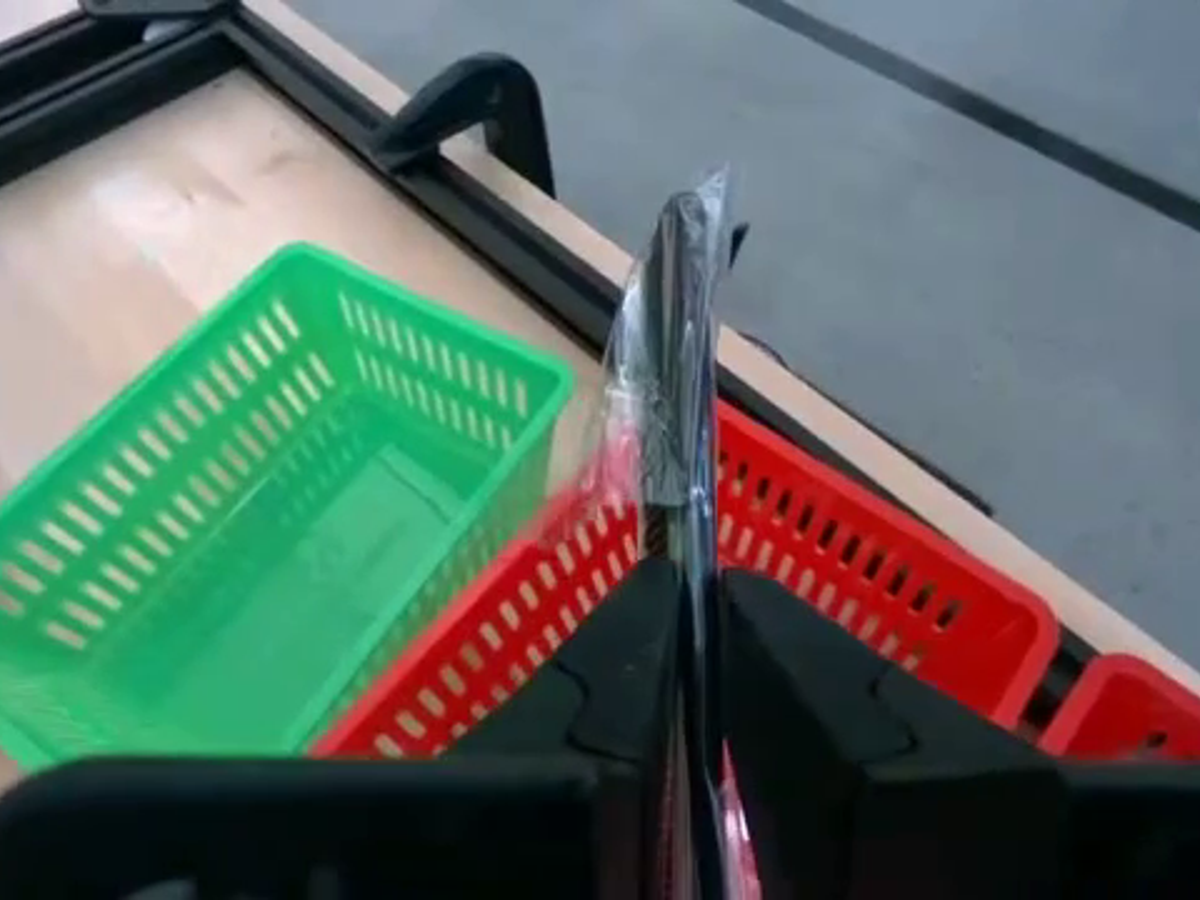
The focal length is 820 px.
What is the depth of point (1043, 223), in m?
1.489
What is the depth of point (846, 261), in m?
1.461
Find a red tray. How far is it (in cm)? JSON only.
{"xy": [931, 608], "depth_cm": 20.7}
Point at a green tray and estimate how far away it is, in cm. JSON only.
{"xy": [213, 563], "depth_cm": 26.4}
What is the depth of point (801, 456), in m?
0.213
